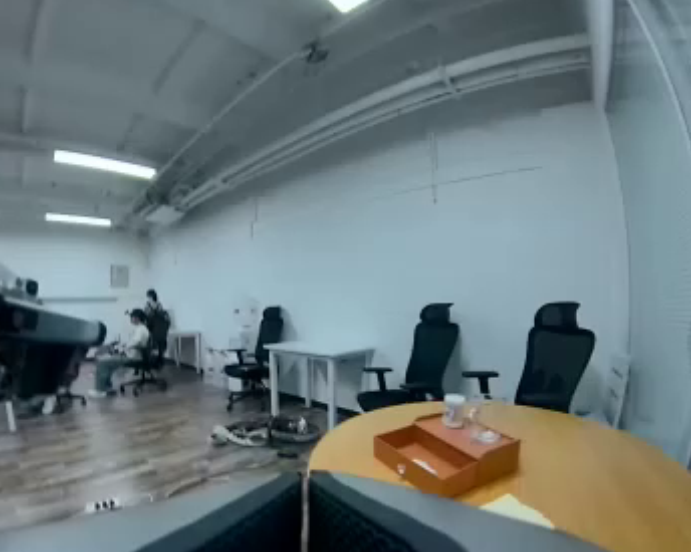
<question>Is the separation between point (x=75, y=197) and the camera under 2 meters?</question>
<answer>no</answer>
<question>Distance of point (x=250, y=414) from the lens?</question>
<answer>2.76 meters</answer>
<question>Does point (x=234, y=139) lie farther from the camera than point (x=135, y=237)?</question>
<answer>no</answer>
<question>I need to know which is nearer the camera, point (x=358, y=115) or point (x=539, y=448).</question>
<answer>point (x=539, y=448)</answer>
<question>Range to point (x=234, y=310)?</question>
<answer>3.73 meters</answer>
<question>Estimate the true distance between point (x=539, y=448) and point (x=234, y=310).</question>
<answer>3.65 meters</answer>
